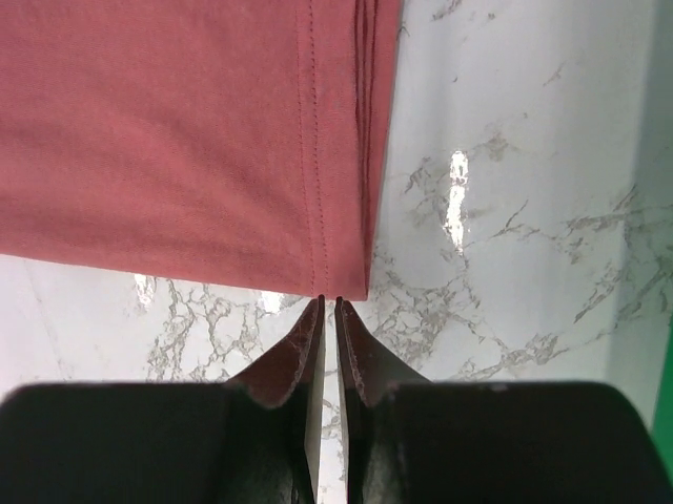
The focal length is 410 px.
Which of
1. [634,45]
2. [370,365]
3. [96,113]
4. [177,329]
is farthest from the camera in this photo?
[177,329]

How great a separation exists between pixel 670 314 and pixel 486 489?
0.541ft

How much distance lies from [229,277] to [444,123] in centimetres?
10.5

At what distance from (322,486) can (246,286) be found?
0.114 m

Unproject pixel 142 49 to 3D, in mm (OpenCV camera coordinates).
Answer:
(-71, -75, 150)

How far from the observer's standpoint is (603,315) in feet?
0.513

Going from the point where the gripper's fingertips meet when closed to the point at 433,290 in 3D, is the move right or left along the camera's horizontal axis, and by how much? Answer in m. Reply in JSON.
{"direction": "right", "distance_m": 0.042}

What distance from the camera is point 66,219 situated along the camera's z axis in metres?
0.177

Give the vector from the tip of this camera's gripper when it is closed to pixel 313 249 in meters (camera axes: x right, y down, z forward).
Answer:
(-0.006, -0.022, 0.014)

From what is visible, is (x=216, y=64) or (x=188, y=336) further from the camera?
(x=188, y=336)

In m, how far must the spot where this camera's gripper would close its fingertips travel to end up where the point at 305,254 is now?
0.027

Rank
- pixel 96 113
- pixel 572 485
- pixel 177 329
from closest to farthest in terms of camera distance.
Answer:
pixel 572 485 → pixel 96 113 → pixel 177 329

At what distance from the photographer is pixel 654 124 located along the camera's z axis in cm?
13.3

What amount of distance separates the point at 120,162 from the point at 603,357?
0.210 meters

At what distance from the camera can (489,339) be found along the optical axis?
0.549ft

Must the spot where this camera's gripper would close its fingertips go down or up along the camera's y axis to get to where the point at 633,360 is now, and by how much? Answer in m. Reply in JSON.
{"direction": "down", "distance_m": 0.022}

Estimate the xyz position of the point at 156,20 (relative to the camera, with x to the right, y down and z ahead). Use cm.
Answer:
(-6.4, -8.3, 14.5)

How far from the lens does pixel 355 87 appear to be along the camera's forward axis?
0.138 meters

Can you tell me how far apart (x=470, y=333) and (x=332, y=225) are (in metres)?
0.072

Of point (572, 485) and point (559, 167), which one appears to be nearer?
point (572, 485)

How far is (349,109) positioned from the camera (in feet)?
0.461

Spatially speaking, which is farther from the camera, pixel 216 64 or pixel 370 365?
pixel 216 64

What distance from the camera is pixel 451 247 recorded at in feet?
0.517

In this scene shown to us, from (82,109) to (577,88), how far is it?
0.182 m

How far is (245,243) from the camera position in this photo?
16.8 cm

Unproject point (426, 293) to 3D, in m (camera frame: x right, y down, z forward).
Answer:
(0.037, 0.016, 0.165)

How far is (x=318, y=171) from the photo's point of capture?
151 millimetres
